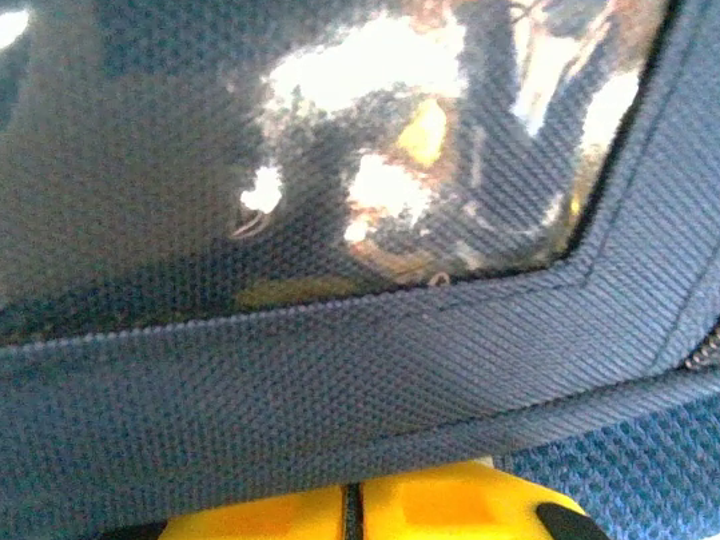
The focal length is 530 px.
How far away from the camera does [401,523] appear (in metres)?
0.062

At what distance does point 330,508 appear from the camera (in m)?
0.066

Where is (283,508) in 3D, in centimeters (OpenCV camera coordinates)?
(-0.9, 2.9, 6.4)

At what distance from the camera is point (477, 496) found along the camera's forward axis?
0.070 m

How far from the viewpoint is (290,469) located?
2.55 inches

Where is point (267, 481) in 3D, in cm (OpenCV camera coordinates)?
(-1.1, 2.6, 6.5)

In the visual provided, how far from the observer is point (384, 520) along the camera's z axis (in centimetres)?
6.3

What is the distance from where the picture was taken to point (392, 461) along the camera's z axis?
67 mm

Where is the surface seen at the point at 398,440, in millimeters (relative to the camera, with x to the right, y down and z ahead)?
(5, 21, 67)

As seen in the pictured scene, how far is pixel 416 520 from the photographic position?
0.064 metres

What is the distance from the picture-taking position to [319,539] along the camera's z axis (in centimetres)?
6.0

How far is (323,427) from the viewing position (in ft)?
0.213
